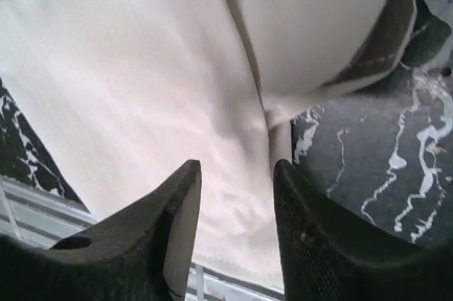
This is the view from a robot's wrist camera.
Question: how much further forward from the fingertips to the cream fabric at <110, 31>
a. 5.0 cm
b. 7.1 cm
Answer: a. 5.0 cm

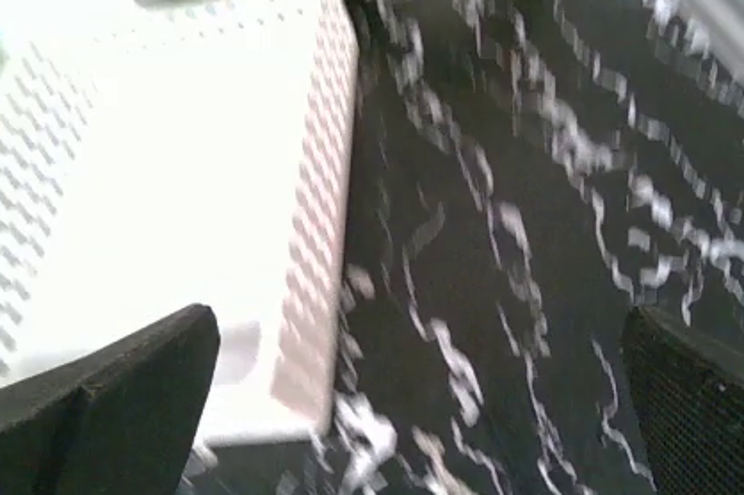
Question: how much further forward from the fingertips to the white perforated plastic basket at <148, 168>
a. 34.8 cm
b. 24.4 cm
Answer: b. 24.4 cm

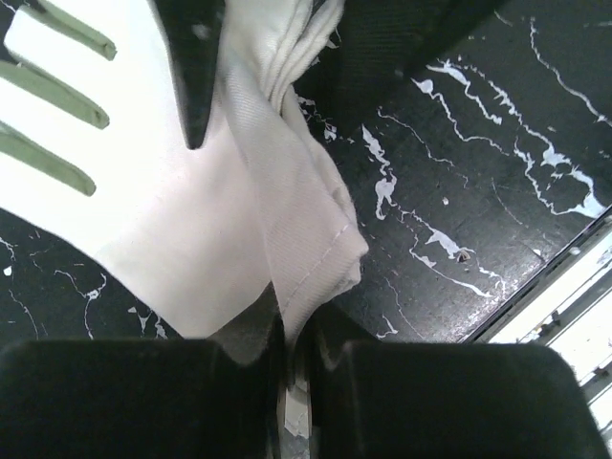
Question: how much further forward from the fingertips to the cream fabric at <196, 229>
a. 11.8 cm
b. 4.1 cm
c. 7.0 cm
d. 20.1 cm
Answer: b. 4.1 cm

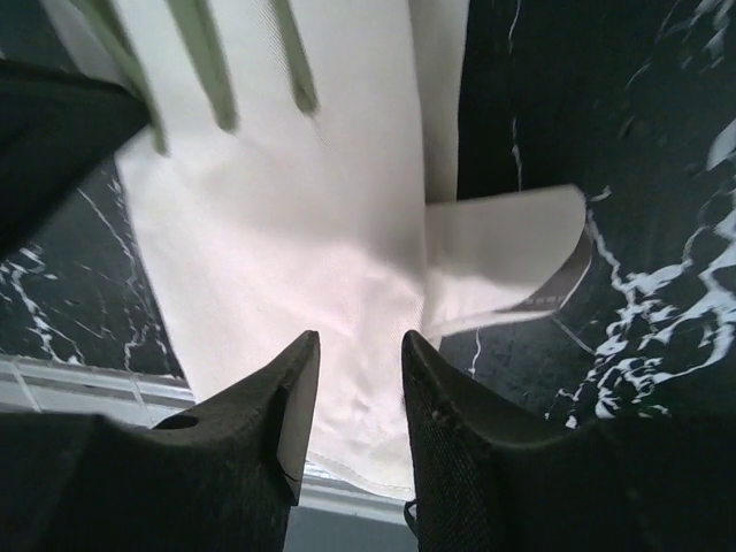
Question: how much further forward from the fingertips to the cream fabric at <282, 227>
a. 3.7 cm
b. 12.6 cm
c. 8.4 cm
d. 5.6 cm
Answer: d. 5.6 cm

